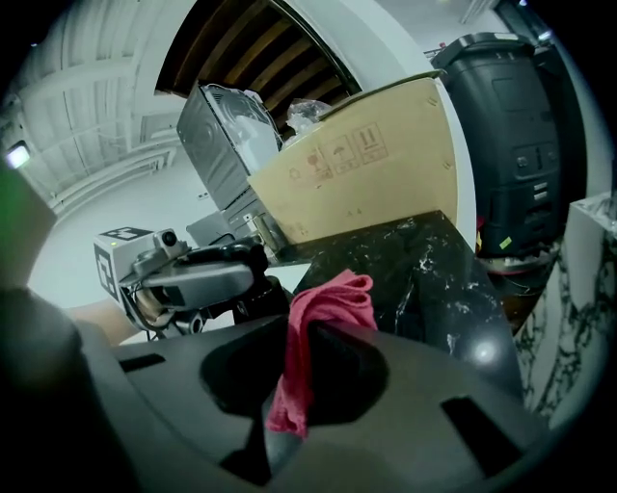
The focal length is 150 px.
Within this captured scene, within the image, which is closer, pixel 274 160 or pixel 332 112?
pixel 332 112

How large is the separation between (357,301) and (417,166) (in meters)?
0.29

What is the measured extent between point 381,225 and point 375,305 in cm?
22.1

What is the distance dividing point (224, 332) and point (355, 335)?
0.07 m

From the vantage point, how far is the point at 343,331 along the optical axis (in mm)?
72

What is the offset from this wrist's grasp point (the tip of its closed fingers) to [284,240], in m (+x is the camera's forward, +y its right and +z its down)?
(0.433, -0.054, -0.070)

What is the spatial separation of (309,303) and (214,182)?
1121 millimetres

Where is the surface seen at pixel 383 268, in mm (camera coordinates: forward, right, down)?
(205, 126, 36)

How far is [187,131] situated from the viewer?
0.73 m

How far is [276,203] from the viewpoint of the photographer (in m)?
0.43

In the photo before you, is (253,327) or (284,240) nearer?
(253,327)

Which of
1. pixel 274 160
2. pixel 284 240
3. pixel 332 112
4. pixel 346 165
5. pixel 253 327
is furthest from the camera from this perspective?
pixel 284 240

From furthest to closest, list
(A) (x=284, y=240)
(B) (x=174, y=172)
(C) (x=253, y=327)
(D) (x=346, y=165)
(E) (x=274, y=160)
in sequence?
(B) (x=174, y=172), (A) (x=284, y=240), (E) (x=274, y=160), (D) (x=346, y=165), (C) (x=253, y=327)

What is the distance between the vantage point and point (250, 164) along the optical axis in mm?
738

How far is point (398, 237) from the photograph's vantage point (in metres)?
0.25

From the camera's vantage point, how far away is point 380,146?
0.22 m

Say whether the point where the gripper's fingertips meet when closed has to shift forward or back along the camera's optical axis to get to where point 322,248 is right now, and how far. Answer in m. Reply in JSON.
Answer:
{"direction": "forward", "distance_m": 0.264}

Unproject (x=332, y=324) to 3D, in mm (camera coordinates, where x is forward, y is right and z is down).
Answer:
(85, 20, 51)

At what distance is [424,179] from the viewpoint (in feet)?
0.74

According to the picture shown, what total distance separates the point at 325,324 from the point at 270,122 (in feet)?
4.17

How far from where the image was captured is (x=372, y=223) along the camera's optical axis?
33.8 centimetres

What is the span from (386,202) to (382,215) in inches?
1.30

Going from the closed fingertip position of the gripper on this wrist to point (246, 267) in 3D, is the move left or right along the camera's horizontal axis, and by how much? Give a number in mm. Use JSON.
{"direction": "left", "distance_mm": 32}

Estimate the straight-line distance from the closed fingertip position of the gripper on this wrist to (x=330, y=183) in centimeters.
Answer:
29.4

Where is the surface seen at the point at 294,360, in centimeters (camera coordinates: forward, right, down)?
(8.8, -0.5, 8.3)

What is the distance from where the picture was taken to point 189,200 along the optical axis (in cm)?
205.0

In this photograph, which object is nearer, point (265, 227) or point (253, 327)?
point (253, 327)
